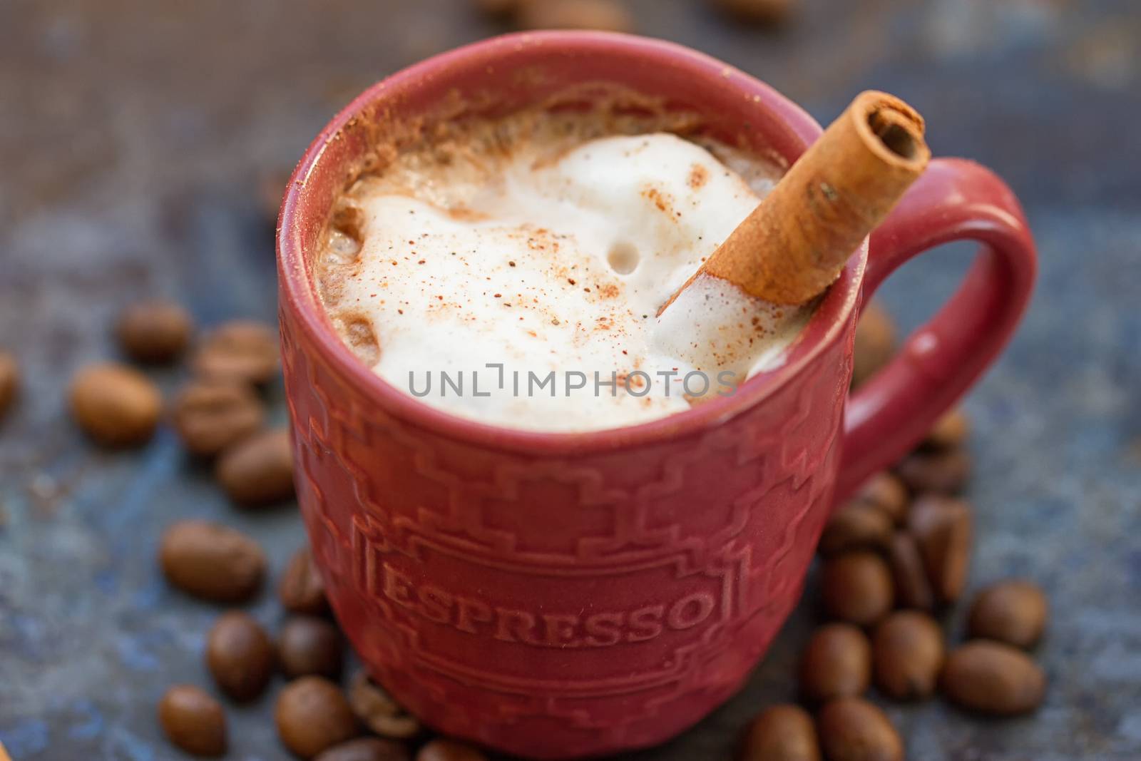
width across the cinnamon stick at (825, 205) (cm): 1.0
width across the roasted coffee bean at (211, 561) (cm): 0.9
width across the mug rim at (513, 437) (cm): 5.8
distance camera to the mug handle at (954, 323) (cm): 25.2
the roasted coffee bean at (211, 561) ↔ the mug handle at (954, 323) distance (cm): 9.5
the cinnamon stick at (825, 205) to the mug rim at (513, 437) dist (cm): 3.7
